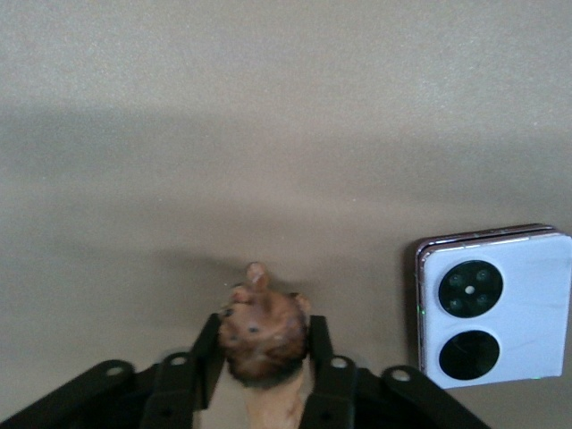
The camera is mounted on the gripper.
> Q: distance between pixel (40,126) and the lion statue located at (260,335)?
14.3 cm
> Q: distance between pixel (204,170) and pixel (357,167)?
7.4 cm
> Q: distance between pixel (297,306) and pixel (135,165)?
10.3 cm
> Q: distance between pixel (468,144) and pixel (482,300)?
7.9 cm
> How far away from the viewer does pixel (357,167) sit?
16.7 cm
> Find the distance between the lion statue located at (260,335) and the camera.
12.2 cm
